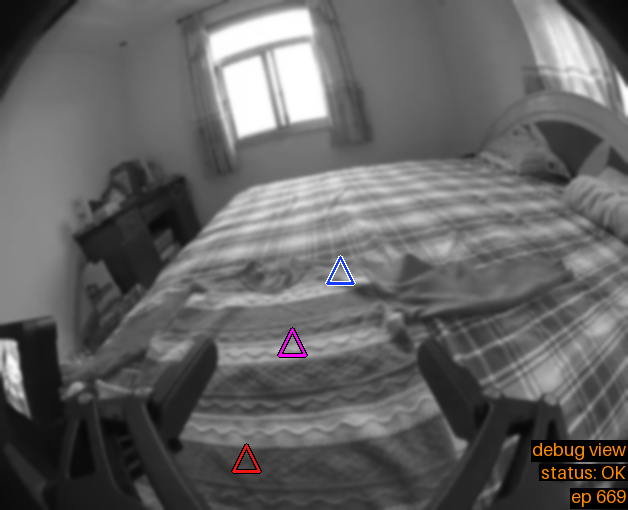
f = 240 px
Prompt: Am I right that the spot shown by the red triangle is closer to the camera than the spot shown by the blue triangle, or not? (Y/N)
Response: Y

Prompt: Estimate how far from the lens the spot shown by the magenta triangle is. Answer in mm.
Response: 324 mm

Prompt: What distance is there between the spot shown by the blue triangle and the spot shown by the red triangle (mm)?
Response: 353 mm

